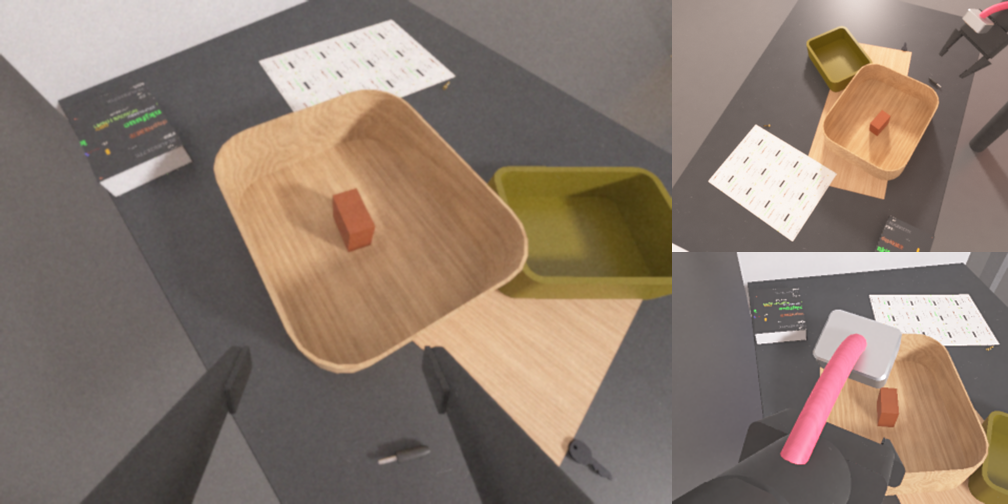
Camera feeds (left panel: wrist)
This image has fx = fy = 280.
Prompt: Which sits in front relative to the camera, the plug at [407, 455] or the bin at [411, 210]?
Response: plug

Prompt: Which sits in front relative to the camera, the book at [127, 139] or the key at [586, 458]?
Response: key

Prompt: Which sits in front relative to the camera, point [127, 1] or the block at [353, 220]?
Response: block at [353, 220]

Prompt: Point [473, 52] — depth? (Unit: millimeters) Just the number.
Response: 548

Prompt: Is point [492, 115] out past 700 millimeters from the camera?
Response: No

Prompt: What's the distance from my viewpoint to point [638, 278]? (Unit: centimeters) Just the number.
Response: 29.1

